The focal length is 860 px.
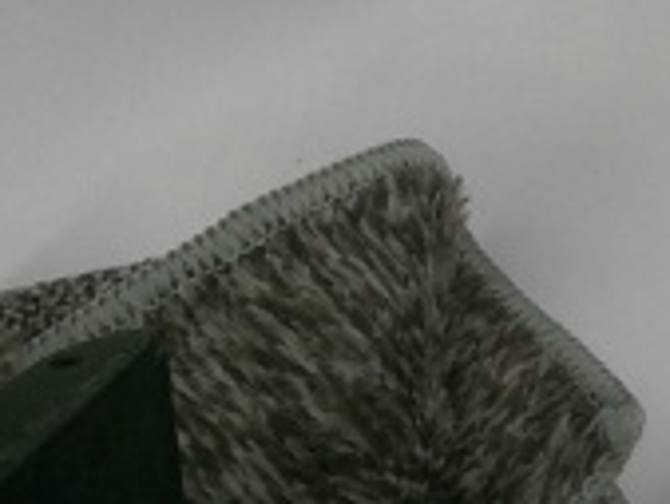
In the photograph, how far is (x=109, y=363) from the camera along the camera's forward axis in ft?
0.283

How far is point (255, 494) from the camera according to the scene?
0.348 feet

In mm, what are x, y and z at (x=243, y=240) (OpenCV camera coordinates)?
(-13, -2, 138)

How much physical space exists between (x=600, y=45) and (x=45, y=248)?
0.120m

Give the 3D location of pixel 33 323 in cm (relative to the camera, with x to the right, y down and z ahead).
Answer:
(-3.7, 0.9, 11.7)

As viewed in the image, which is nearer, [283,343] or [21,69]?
[283,343]

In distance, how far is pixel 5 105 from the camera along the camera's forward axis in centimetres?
18.8

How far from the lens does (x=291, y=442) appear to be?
0.113 m

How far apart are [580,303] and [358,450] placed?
56mm

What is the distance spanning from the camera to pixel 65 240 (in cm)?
17.1

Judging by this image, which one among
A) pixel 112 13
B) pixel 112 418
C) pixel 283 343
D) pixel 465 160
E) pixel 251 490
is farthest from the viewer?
pixel 112 13

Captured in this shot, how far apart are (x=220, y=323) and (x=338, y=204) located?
0.029m

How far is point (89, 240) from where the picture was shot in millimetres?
171

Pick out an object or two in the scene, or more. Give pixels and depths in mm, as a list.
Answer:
- crumpled cloth (398, 402): 132 mm

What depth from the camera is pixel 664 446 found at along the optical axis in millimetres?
141

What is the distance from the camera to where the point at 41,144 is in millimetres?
182

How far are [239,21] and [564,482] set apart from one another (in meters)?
0.120

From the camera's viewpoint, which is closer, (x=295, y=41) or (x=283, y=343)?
(x=283, y=343)
